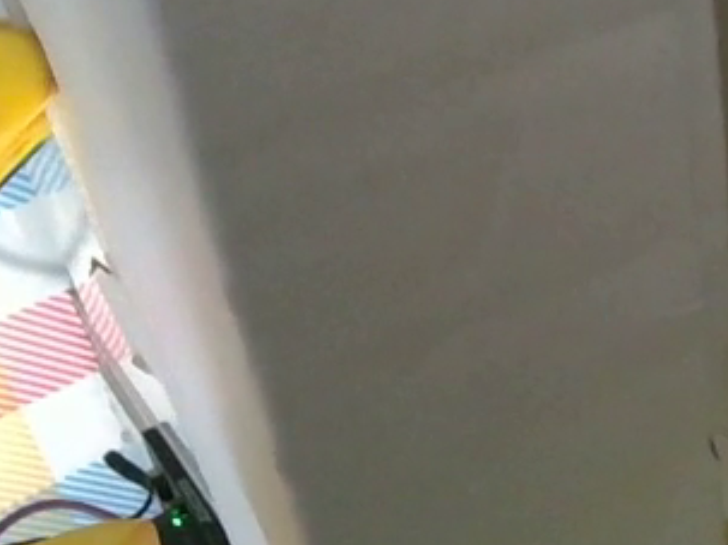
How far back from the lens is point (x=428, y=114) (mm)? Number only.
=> 53
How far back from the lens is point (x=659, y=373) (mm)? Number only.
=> 62
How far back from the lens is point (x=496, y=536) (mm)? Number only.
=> 63
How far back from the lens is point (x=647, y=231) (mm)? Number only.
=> 59
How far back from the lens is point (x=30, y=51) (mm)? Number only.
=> 215
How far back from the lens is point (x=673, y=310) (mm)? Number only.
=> 61
